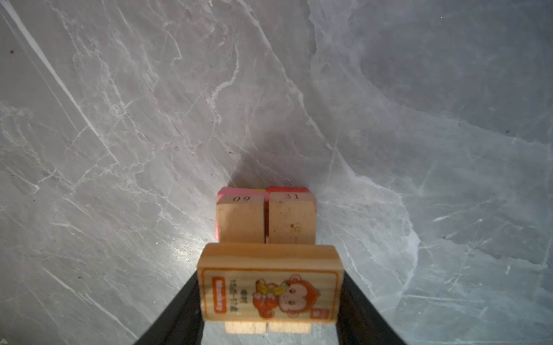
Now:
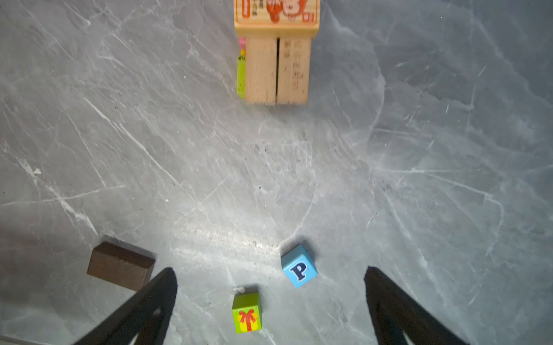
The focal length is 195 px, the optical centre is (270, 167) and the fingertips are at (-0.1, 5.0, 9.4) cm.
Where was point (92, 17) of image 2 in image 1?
[40, 181]
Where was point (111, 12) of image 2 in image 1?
[62, 175]
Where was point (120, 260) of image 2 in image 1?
out of view
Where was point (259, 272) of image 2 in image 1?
out of view
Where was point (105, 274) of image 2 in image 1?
out of view
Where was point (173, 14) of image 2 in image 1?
[136, 172]
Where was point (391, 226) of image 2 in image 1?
out of view
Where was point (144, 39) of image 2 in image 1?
[103, 203]
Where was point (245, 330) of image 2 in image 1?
out of view
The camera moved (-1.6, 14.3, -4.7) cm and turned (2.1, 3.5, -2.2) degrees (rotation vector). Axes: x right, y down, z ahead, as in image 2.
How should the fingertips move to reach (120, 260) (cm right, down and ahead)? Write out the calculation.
Same point in image 1: out of view, so can't triangulate
Depth ≈ 20.5 cm
Right of the camera ≈ -15.9 cm
Down from the camera ≈ 9.3 cm
From the fingertips = (right, down, depth) - fingertips = (-15.9, 9.3, 20.5) - (-0.1, 5.0, 9.4) = (-15.8, 4.3, 11.1) cm
Between the fingers? no
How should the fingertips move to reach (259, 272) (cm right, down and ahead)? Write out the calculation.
Same point in image 1: out of view, so can't triangulate
Depth ≈ 22.5 cm
Right of the camera ≈ -1.2 cm
Down from the camera ≈ 11.4 cm
From the fingertips = (right, down, depth) - fingertips = (-1.2, 11.4, 22.5) - (-0.1, 5.0, 9.4) = (-1.1, 6.4, 13.1) cm
Between the fingers? no
